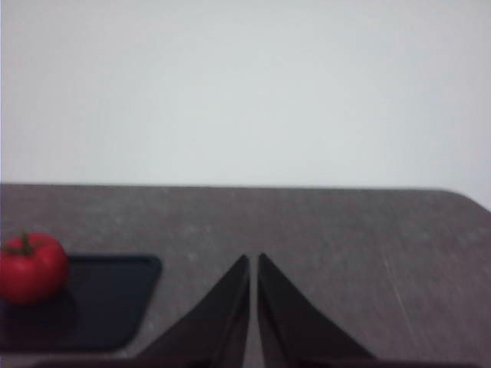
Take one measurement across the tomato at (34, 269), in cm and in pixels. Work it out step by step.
Actual size ~ 7.6 cm
Opposite edges: (34, 233), (34, 302)
Size in pixels = 302 - 233 = 69 px
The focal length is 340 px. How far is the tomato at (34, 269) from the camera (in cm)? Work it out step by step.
Distance = focal length * actual size / size in pixels = 340 * 7.6 / 69 = 37.4 cm
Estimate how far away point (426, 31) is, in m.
0.647
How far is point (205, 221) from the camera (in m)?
0.601
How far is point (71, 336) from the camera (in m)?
0.351
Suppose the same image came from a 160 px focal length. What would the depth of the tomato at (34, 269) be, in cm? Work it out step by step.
Distance = focal length * actual size / size in pixels = 160 * 7.6 / 69 = 17.6 cm
